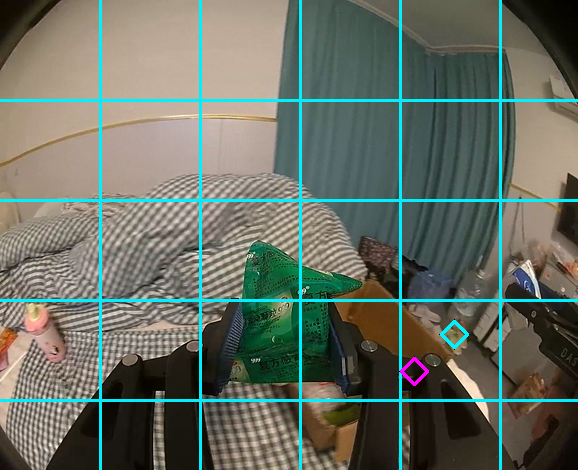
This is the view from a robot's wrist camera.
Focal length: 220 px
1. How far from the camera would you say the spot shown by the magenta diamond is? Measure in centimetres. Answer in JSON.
{"value_cm": 6.3}
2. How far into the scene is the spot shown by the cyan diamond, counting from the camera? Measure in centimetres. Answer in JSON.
{"value_cm": 114.9}
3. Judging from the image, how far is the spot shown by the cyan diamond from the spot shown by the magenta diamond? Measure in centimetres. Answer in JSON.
{"value_cm": 172.7}
